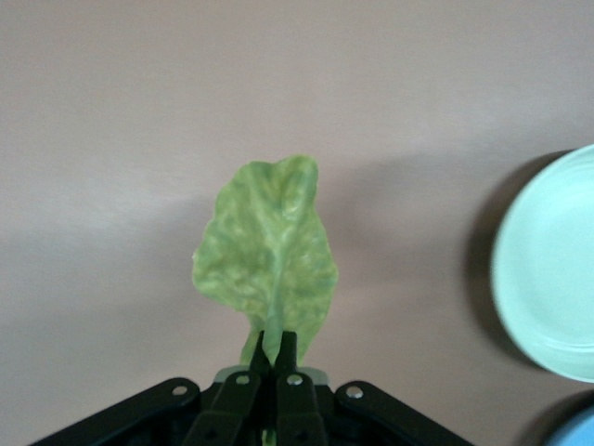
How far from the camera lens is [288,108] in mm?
295

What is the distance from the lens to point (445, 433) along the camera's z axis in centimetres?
9.2

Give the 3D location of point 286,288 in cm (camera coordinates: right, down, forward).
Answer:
(-0.6, 2.7, 16.0)

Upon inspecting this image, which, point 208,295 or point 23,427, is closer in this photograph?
point 208,295

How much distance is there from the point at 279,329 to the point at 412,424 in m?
0.07

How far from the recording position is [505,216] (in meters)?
0.30

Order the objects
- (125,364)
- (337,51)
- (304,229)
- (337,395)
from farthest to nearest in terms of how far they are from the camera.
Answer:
(125,364) > (337,51) > (304,229) > (337,395)

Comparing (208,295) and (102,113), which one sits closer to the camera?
(208,295)

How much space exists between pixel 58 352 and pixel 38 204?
13.0 centimetres

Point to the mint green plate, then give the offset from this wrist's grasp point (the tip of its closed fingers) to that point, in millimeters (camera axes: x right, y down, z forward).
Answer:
(548,269), offset (223, -26, 141)

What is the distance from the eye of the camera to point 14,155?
29.3 cm

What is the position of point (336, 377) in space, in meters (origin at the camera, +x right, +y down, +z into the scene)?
(0.033, 0.135, 0.322)

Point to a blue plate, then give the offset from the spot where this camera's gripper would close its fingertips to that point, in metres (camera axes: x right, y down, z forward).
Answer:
[577, 429], offset (0.265, 0.124, 0.165)

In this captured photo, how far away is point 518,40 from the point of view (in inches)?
11.53

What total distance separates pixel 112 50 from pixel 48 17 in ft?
0.18

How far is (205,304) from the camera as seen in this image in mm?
311

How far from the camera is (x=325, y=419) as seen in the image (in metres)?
0.10

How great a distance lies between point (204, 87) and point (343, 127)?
0.12 metres

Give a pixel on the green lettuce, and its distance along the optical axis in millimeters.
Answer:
(267, 251), 157 millimeters

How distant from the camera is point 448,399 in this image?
327 millimetres
